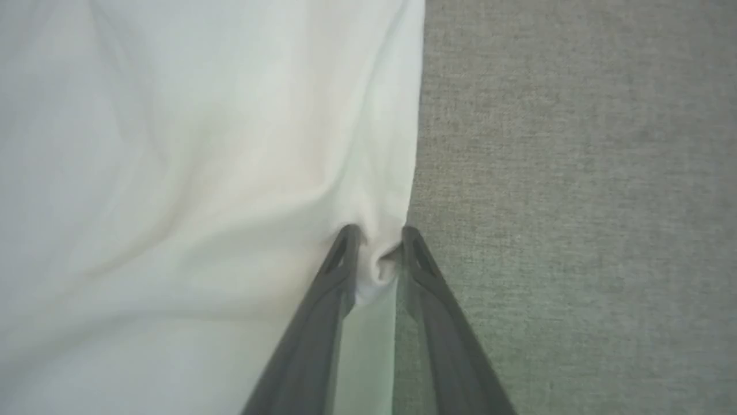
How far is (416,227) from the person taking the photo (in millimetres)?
94

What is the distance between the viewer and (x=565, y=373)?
0.088m

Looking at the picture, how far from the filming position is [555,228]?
9.3 centimetres

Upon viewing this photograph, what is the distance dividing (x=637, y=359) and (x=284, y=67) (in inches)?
6.14

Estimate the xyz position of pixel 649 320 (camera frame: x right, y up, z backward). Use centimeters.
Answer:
(9.2, -3.7, -8.8)

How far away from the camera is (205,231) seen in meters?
0.095

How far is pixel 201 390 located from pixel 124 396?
28 millimetres

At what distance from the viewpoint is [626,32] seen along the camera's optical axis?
0.102 m

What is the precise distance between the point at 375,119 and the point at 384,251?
1.79 inches

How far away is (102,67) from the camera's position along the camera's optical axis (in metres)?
0.103

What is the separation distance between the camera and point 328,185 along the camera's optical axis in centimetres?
9.6

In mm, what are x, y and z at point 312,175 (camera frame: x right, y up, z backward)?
(-19, 11, -98)

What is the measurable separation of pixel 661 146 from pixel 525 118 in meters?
0.049

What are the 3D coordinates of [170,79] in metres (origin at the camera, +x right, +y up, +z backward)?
(-0.073, 0.047, -0.102)

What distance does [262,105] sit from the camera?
103 millimetres

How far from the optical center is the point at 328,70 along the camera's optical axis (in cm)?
10.2

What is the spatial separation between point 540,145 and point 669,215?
50 millimetres

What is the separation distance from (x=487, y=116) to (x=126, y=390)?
6.30 inches
